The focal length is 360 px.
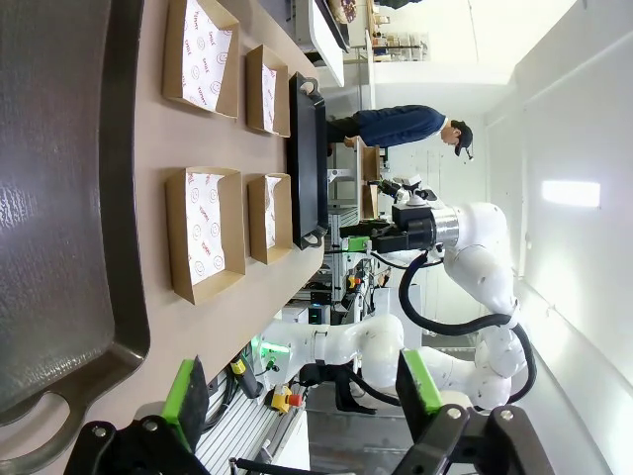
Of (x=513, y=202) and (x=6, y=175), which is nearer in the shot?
(x=6, y=175)

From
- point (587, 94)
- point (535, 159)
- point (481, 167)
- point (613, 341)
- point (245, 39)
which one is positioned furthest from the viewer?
point (481, 167)

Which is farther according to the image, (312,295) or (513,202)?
(513,202)

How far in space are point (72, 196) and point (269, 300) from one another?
48.1 cm

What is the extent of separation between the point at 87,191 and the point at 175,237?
124 millimetres

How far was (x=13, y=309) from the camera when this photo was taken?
178 mm

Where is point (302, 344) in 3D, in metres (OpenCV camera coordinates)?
(-0.022, 0.274, 0.958)

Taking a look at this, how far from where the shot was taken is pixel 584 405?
6.407 feet

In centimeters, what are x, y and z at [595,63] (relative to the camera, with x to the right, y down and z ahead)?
(211.5, -133.9, 178.9)

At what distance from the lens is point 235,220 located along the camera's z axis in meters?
0.477

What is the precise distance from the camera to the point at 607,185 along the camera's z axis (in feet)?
6.196

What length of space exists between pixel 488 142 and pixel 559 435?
3.653 metres

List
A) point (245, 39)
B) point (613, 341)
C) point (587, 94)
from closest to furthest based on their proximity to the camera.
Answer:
1. point (245, 39)
2. point (613, 341)
3. point (587, 94)

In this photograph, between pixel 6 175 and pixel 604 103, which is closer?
pixel 6 175

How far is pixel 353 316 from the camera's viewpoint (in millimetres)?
2510

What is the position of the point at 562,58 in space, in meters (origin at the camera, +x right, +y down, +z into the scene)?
(2.189, -1.613, 2.262)

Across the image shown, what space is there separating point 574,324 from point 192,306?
300.8 centimetres

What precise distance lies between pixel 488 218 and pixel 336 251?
68.89 inches

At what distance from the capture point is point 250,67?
53.5 cm

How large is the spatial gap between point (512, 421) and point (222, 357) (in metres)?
0.459

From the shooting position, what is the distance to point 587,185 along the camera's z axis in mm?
2153

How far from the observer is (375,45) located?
396.4 centimetres

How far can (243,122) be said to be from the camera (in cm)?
55.6
